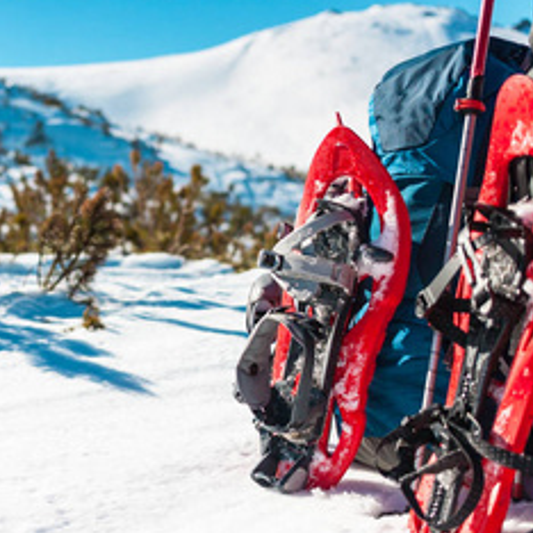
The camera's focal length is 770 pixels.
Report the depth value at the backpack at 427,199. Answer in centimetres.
About 111.7 centimetres.
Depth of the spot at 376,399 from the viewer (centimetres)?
About 116.5 centimetres.
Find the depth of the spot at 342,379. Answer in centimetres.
About 107.1 centimetres.
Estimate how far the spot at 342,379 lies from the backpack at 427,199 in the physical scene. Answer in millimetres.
About 292 millimetres.
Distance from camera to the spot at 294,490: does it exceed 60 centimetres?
Yes.
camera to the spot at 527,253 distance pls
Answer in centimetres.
About 85.2 centimetres.
